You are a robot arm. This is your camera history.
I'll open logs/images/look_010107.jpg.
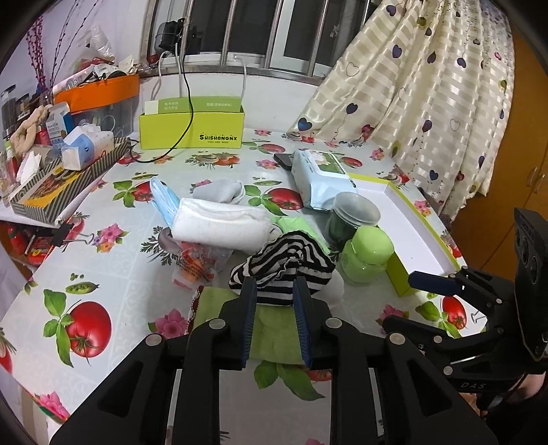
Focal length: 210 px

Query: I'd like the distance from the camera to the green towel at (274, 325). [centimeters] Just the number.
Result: 16.1
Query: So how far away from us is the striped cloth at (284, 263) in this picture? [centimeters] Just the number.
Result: 16.5
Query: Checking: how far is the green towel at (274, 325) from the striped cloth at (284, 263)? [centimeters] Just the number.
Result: 5.3
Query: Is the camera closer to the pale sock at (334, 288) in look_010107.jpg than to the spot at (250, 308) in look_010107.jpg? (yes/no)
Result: No
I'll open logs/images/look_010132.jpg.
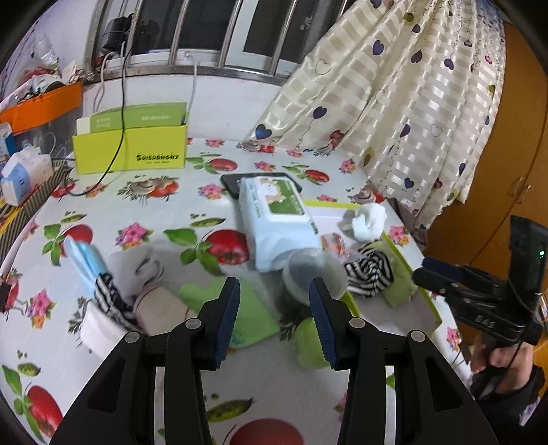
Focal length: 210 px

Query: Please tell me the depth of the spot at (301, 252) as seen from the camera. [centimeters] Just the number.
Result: 22.5
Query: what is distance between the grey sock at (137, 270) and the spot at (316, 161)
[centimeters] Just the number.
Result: 57.5
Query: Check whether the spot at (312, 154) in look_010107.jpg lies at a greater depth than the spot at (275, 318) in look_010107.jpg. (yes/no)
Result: Yes
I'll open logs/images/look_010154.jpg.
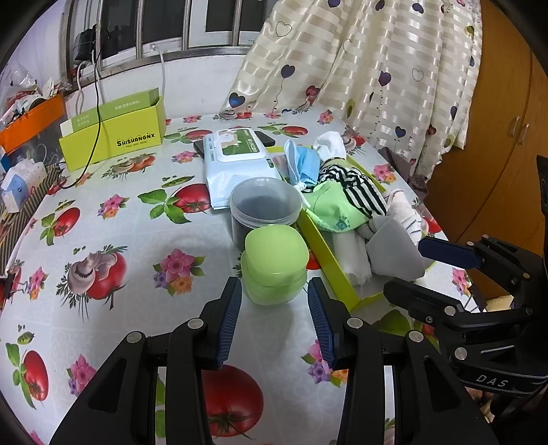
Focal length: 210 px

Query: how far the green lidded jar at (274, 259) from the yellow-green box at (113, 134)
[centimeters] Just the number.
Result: 45.6
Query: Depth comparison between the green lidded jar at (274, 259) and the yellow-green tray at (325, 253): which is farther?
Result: yellow-green tray
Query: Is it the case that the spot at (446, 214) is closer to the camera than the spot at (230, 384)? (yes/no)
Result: No
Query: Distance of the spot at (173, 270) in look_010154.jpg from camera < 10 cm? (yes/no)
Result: No
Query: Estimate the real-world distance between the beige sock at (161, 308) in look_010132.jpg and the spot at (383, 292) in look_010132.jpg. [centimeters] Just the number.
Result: 28.7
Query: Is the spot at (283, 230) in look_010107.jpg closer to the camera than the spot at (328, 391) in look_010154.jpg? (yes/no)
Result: No
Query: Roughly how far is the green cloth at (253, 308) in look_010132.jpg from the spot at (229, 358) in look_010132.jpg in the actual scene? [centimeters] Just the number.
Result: 6.3
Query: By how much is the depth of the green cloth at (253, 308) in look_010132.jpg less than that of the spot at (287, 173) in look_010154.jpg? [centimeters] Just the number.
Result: 6.2
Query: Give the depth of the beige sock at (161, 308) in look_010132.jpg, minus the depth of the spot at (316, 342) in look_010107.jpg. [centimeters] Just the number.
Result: 8.4
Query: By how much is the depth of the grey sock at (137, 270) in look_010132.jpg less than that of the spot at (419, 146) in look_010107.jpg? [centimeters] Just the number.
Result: 54.2
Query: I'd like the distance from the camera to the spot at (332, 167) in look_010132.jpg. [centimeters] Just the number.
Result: 57.8
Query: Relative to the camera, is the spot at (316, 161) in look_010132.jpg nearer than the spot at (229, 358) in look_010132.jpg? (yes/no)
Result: No
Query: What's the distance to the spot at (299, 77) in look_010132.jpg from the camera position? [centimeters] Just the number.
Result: 46.2
